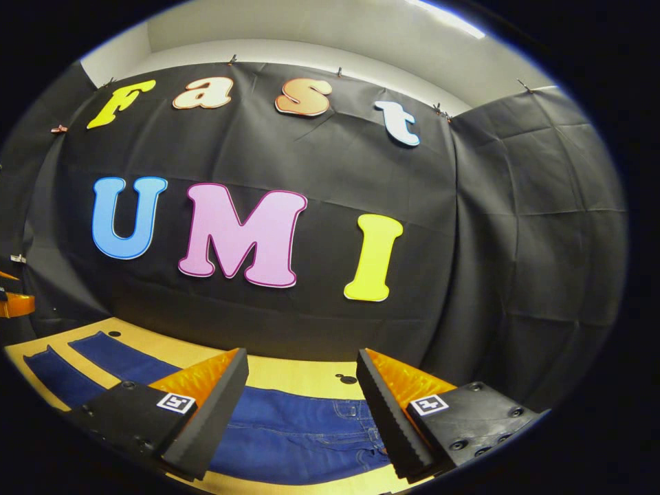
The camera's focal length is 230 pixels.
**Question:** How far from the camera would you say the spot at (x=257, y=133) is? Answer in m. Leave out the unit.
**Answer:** 0.552

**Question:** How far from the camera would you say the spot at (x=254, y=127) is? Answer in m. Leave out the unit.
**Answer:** 0.547

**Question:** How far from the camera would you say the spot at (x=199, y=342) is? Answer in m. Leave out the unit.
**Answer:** 0.568

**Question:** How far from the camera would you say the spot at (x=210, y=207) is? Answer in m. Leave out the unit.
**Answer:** 0.538

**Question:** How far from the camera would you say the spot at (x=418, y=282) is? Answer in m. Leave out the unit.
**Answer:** 0.727

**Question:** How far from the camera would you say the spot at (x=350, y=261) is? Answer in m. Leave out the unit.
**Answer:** 0.653

